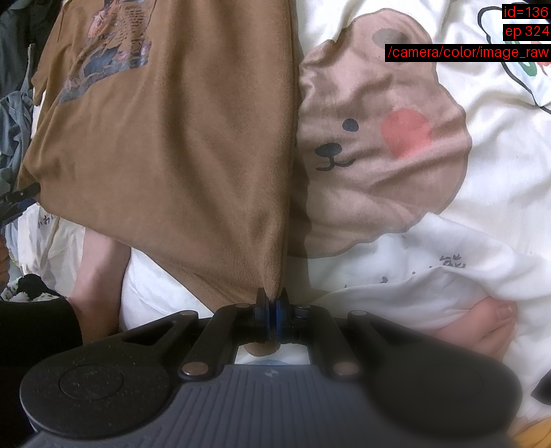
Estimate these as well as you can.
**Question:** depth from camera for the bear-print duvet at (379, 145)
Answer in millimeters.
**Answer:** 156 millimeters.

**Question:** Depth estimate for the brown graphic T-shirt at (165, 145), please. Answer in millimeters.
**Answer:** 163 millimeters.

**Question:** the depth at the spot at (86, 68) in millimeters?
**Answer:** 202 millimeters.

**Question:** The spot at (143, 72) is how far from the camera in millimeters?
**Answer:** 174 millimeters.

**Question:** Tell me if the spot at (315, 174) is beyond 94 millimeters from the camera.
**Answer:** Yes.

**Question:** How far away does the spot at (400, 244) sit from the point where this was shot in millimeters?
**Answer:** 173 millimeters.

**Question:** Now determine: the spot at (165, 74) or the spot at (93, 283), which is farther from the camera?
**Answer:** The spot at (93, 283).

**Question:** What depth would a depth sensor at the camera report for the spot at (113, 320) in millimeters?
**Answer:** 286 millimeters.

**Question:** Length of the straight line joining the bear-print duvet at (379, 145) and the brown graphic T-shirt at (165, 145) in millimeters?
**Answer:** 148 millimeters.

